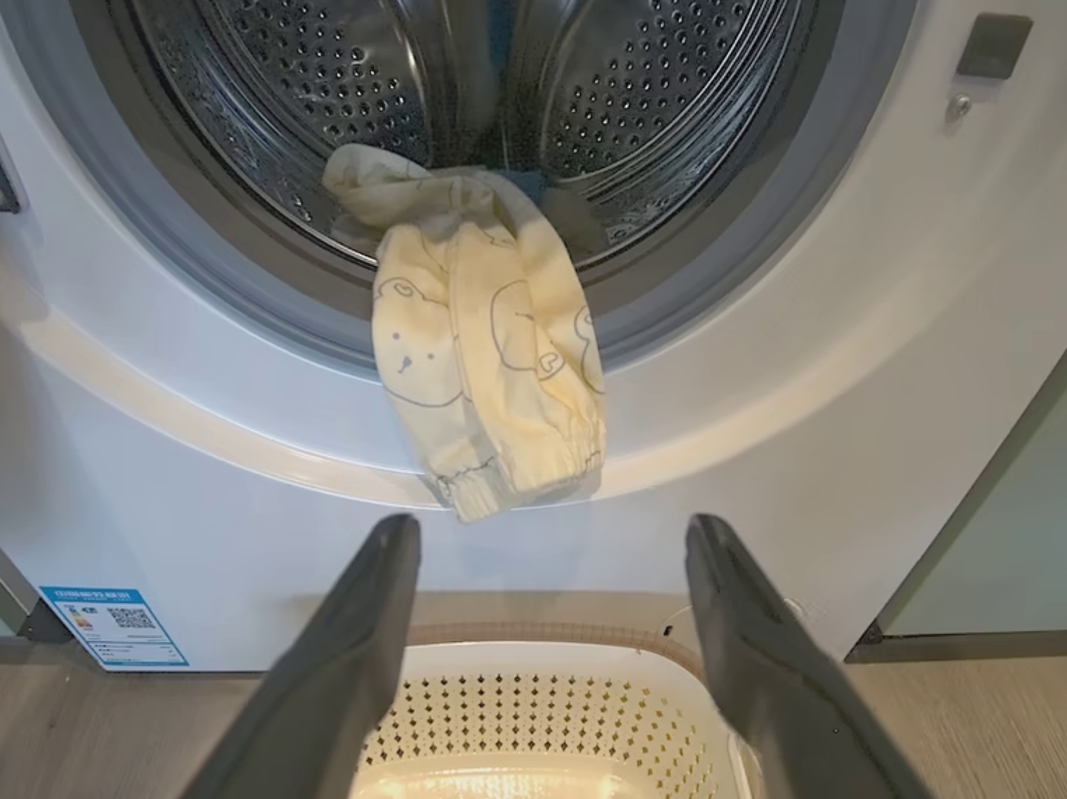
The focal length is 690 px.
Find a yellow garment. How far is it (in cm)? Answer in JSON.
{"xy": [487, 364], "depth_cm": 32.2}
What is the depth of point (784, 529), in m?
0.428
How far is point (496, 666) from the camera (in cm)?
45.8
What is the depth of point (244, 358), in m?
0.345
